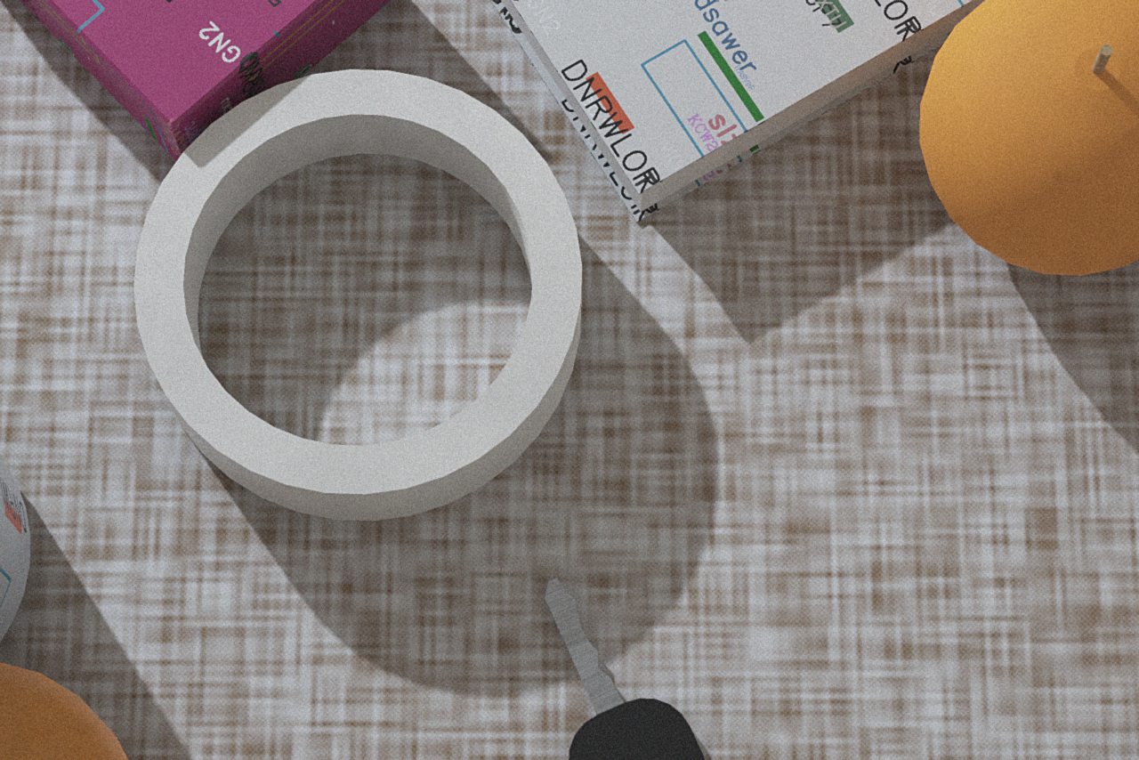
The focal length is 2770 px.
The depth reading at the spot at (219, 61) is 61.1 cm.
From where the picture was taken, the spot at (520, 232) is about 62.0 cm away.
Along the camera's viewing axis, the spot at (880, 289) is 62.7 cm out.
